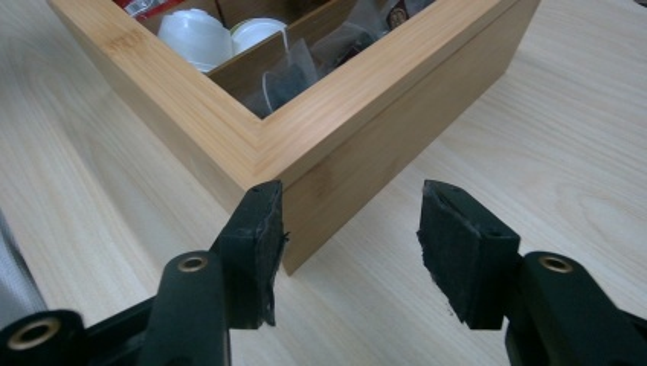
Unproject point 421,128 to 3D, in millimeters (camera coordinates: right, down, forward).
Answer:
(58, -32, 195)

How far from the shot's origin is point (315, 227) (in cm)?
16.7

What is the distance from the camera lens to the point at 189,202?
0.212 meters

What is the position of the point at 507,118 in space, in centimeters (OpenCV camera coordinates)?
(13.1, -4.6, 23.5)

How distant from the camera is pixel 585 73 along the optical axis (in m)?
0.255

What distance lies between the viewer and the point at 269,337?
165 millimetres

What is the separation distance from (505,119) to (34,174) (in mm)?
335

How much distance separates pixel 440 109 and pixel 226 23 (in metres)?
0.154

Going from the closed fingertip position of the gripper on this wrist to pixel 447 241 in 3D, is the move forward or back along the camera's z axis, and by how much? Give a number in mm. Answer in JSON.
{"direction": "back", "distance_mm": 33}

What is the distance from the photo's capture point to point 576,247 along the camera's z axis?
0.181 metres

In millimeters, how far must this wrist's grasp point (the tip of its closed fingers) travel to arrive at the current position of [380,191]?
99

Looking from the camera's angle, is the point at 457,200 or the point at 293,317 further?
the point at 293,317

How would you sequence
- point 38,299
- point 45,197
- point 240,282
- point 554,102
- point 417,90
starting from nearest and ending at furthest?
point 240,282
point 417,90
point 38,299
point 45,197
point 554,102

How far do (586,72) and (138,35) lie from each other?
1.020 feet

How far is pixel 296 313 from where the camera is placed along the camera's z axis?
171 millimetres

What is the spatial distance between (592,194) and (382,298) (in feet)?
0.473

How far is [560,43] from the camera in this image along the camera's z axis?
0.277 meters

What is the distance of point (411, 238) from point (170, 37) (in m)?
0.176

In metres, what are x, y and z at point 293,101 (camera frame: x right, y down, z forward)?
(-0.011, -0.032, 0.131)

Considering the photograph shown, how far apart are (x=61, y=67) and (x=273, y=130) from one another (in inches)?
11.46

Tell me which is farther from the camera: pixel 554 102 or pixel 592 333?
pixel 554 102

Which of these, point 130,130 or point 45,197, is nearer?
point 45,197

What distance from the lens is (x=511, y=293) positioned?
68 mm

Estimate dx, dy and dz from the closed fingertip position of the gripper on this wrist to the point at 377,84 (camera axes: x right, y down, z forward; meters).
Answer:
(0.013, -0.046, 0.021)

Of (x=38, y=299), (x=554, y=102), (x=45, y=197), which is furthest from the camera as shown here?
(x=554, y=102)

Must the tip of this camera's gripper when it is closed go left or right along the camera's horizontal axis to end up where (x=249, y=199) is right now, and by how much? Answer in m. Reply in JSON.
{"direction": "left", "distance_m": 0.028}

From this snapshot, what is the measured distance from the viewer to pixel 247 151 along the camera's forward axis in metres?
0.119
